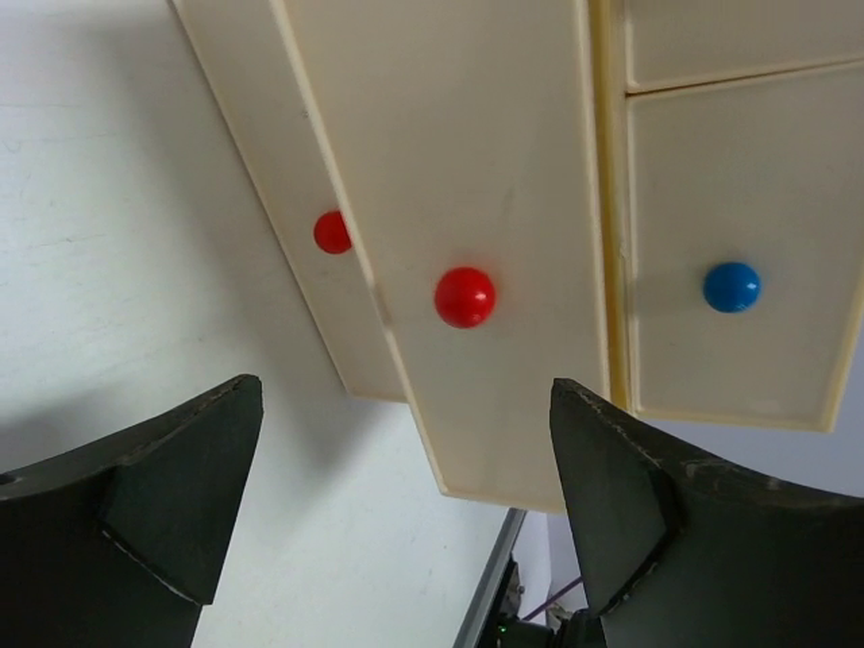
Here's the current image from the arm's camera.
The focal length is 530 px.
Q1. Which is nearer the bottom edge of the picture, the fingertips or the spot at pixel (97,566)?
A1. the spot at pixel (97,566)

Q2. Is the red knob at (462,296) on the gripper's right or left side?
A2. right

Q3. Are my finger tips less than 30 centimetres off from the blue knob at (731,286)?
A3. yep

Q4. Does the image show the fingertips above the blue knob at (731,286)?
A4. nope

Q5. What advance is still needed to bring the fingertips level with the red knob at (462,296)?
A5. about 3.0 centimetres

